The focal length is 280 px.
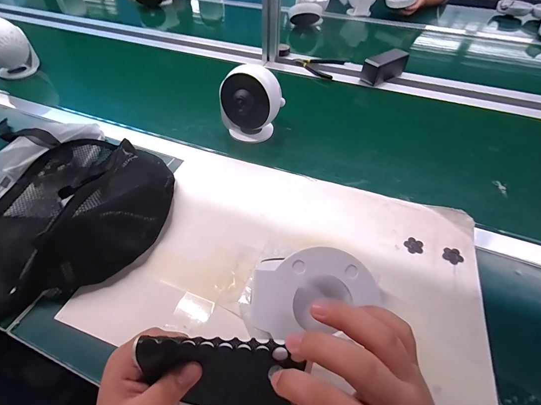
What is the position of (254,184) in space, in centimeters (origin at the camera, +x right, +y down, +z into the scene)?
(-2.9, -3.2, 49.6)

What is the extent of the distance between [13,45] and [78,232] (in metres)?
0.728

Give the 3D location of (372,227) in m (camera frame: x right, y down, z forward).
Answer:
(0.159, 0.039, 0.439)

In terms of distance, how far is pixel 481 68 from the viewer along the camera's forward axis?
1172 millimetres

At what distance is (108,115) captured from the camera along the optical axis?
91.3 centimetres

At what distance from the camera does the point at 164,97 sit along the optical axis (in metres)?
0.948

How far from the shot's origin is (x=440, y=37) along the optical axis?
48.85 inches

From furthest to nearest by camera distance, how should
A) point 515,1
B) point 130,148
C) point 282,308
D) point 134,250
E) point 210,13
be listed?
point 210,13, point 515,1, point 130,148, point 134,250, point 282,308

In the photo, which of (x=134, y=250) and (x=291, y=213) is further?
(x=291, y=213)

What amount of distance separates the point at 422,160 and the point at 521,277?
0.824ft

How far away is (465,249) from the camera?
0.413m

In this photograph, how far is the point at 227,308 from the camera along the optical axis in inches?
13.38

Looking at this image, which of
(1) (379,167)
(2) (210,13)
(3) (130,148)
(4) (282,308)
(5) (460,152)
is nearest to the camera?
(4) (282,308)

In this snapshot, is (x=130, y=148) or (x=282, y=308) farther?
(x=130, y=148)

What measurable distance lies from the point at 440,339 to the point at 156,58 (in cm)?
103.1

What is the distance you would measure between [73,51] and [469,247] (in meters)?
1.137

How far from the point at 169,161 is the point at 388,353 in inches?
18.79

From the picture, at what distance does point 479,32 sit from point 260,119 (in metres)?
1.247

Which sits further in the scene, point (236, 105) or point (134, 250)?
point (236, 105)

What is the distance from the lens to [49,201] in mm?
421

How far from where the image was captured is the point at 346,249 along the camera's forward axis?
41.2 centimetres

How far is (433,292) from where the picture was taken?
37.1 cm

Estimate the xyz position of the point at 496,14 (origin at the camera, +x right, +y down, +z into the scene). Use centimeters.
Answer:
(94.9, -78.9, 122.0)
